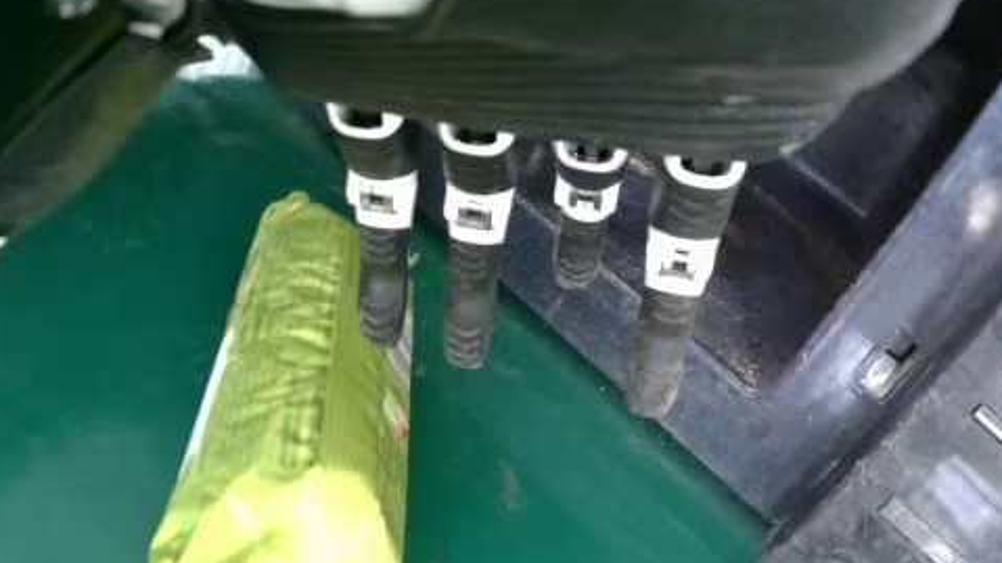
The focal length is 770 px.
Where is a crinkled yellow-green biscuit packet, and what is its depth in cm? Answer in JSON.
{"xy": [281, 526], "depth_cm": 14.1}
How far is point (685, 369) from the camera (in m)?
0.28
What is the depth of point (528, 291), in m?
0.31
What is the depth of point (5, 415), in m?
0.16
